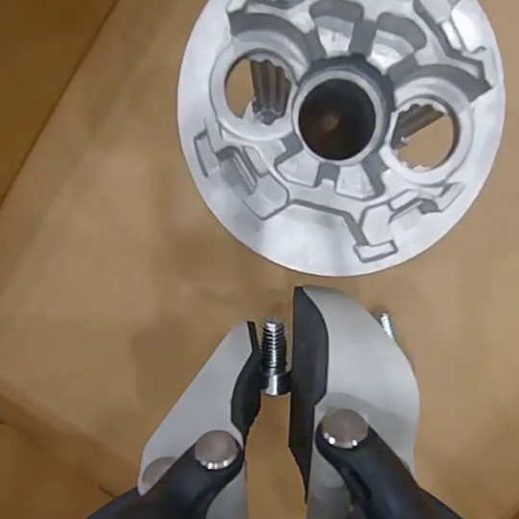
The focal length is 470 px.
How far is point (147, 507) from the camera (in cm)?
7.5
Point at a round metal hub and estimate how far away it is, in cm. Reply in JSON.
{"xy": [341, 99], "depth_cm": 7.9}
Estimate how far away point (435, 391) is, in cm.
15.7
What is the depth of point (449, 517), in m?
0.076
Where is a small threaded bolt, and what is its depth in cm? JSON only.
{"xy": [274, 354], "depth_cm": 12.2}
